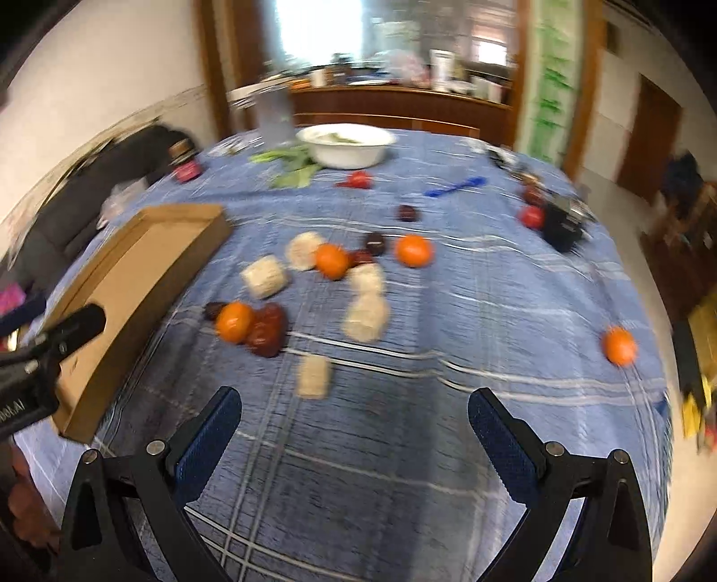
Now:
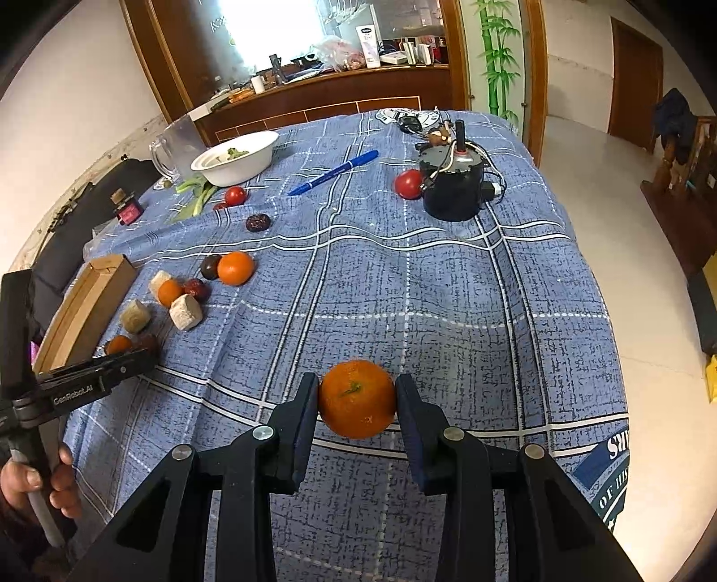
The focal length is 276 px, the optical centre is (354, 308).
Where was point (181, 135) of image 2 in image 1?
[277, 103]
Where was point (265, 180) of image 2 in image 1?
[382, 174]
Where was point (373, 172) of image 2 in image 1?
[491, 197]
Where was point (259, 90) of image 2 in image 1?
[319, 83]
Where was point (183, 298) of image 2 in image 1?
[371, 266]
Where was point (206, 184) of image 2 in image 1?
[307, 160]
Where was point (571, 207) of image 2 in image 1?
hidden
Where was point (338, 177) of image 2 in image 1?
[462, 193]
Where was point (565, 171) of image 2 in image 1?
hidden
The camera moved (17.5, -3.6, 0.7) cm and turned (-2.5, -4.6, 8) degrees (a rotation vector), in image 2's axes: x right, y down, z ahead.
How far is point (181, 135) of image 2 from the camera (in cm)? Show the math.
Same point in image 1: (277, 103)
Lens distortion: too large to triangulate
Depth by eye ≈ 37.5 cm
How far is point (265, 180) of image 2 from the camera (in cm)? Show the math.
Same point in image 1: (382, 174)
Lens distortion: too large to triangulate
Depth by eye ≈ 35.9 cm
